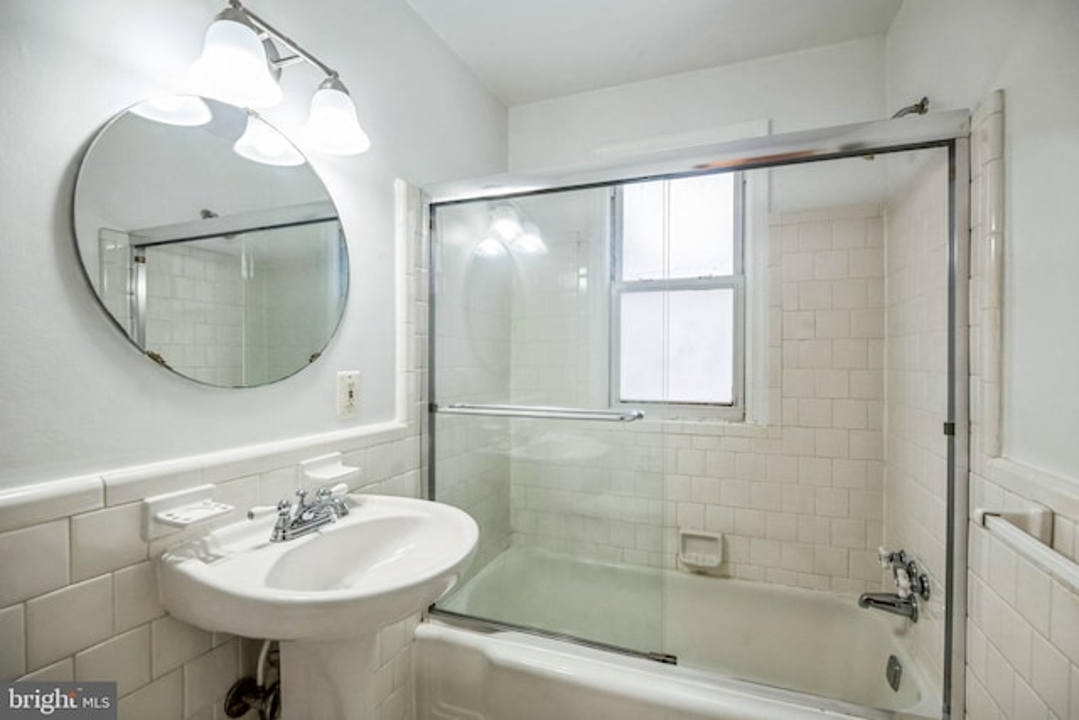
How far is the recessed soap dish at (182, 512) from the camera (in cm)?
81.5
